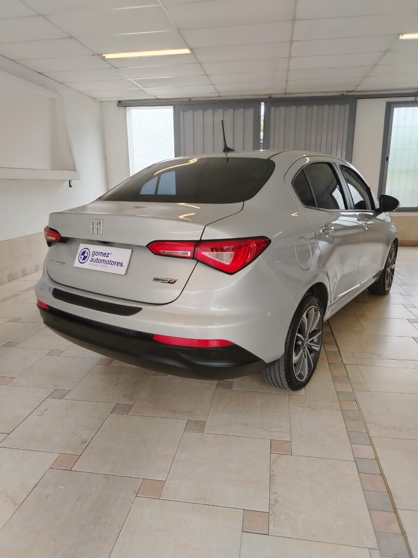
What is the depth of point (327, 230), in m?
2.333
